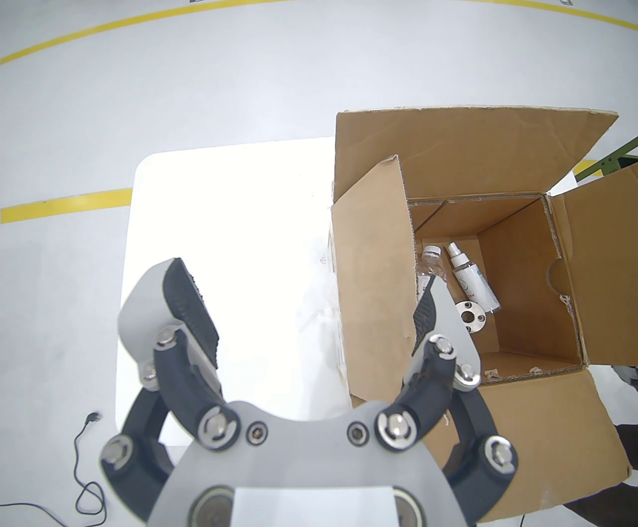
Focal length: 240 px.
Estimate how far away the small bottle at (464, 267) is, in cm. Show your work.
True size ≈ 13.8 cm
Edge pixels: (450, 243), (490, 312)
Size in pixels = √((490 - 450)² + (312 - 243)²) = 80 px
Distance from the camera = focal length · true size / size in pixels = 240 · 13.8 / 80 = 41.4 cm
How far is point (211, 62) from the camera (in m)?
1.360
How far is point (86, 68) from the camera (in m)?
1.374
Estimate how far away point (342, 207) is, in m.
0.287
